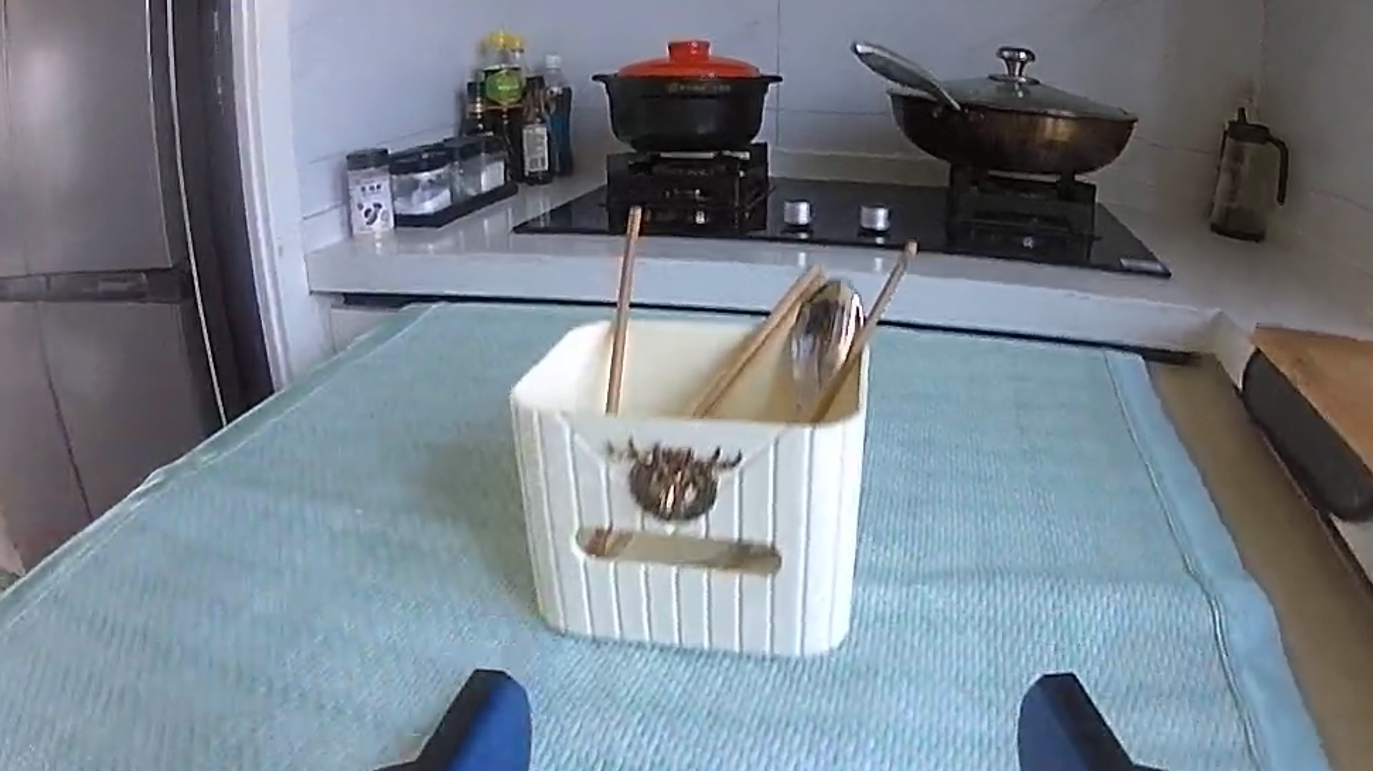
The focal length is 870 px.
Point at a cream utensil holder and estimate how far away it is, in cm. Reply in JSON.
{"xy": [678, 531], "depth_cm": 38.4}
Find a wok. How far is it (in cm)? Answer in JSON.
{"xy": [1008, 122], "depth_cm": 89.6}
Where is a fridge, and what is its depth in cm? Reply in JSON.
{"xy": [64, 96], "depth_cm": 83.1}
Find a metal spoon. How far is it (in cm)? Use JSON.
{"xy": [827, 327], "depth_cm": 44.7}
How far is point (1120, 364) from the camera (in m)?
0.76
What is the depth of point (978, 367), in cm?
76.1
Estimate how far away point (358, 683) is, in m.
0.38
